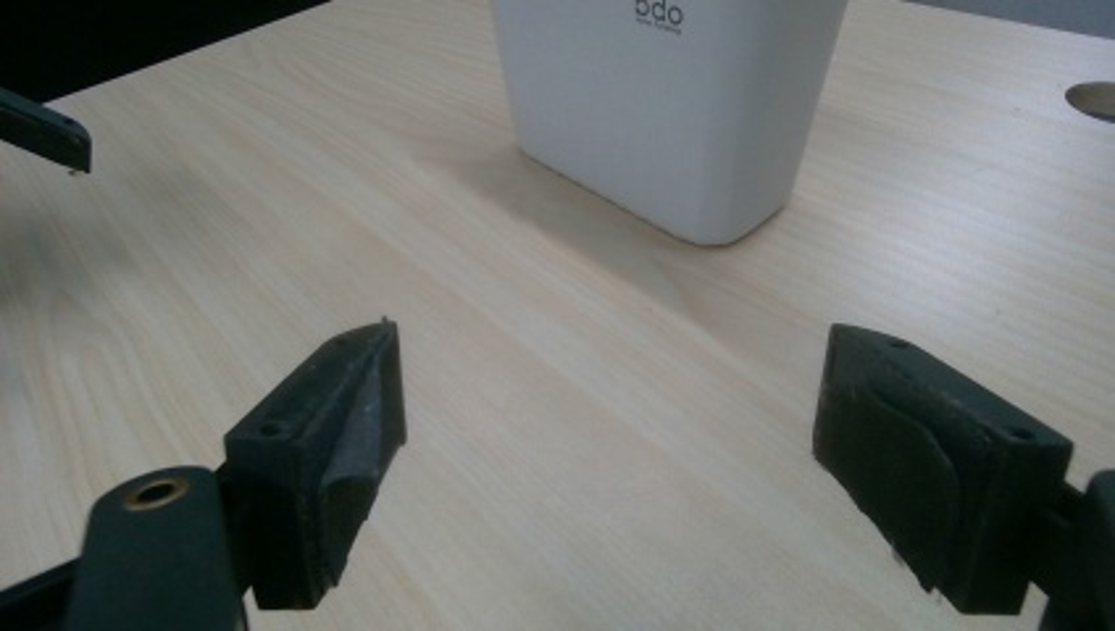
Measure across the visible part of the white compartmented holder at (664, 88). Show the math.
Physical span ~ 13.7 cm
Edges: (516, 122), (811, 122)
Span in the image = 811 - 516 = 295 px
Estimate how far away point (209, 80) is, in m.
0.41
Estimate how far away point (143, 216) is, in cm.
30.3
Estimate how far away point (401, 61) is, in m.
0.40
